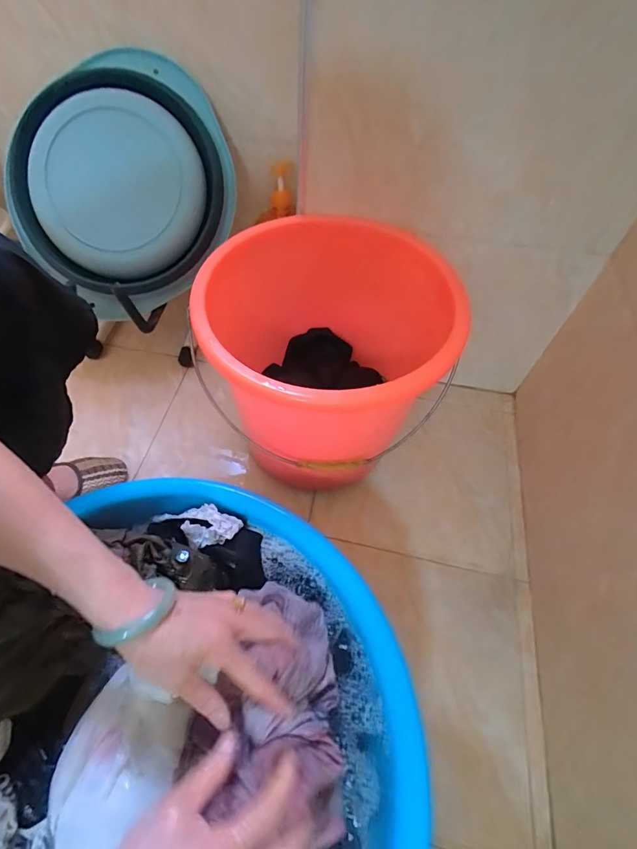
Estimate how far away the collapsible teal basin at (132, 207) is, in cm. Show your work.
Endpoints: (33, 97), (208, 256)
Actual size ≈ 38.1 cm
Size in the image = √((208 − 33)² + (256 − 97)²) = 236 px
Focal length ≈ 410 px
Depth = focal length × actual size ÷ size in the image = 410 × 38.1 ÷ 236 = 66.2 cm
